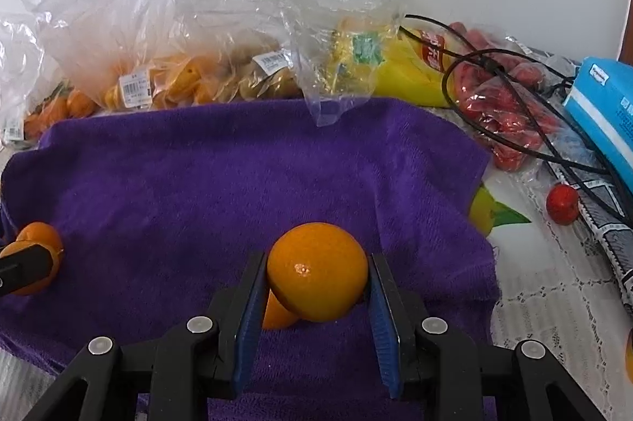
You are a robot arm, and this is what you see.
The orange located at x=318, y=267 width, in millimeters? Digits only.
33
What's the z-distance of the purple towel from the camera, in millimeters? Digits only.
222
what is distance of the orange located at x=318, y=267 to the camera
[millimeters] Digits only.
101
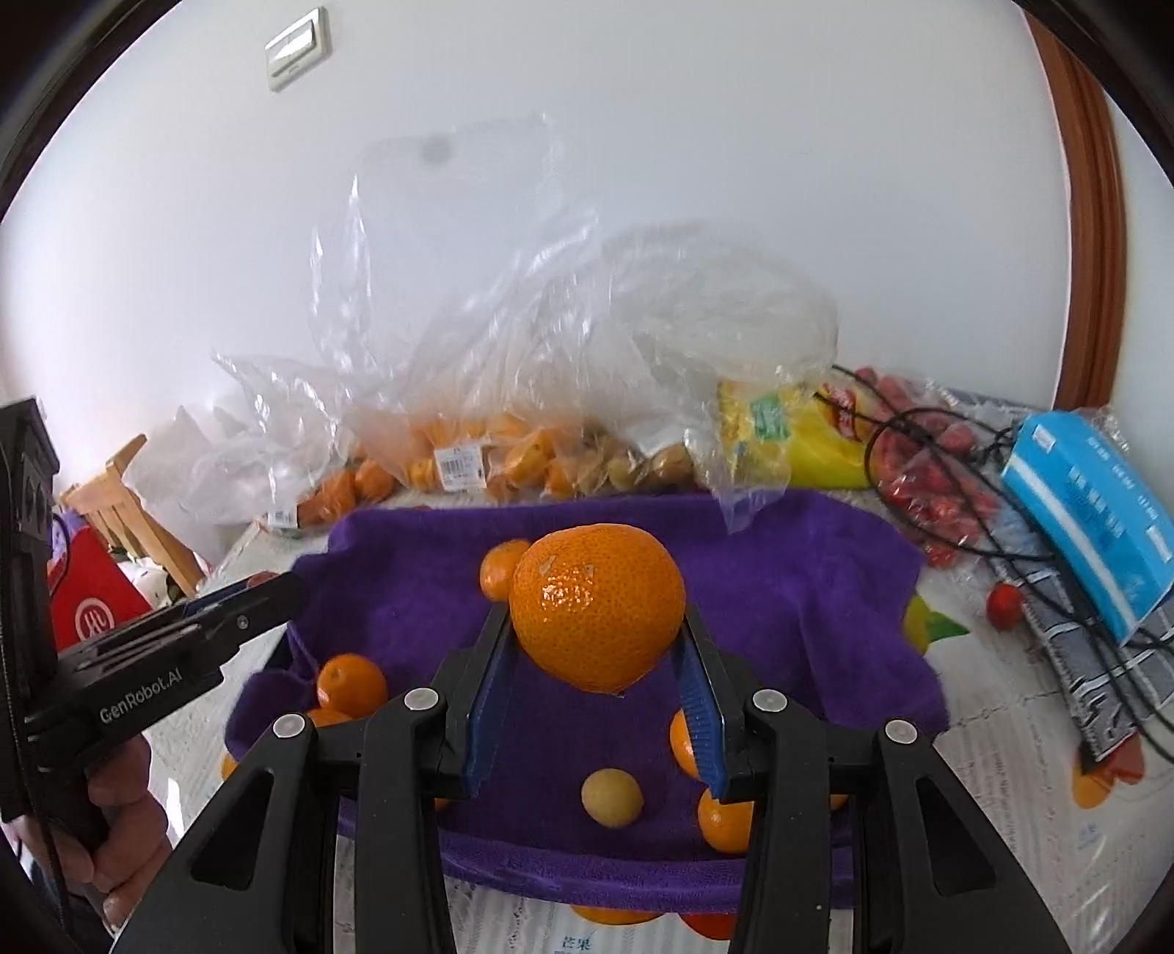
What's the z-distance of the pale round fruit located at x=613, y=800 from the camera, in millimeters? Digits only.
146
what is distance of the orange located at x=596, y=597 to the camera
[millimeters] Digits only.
93
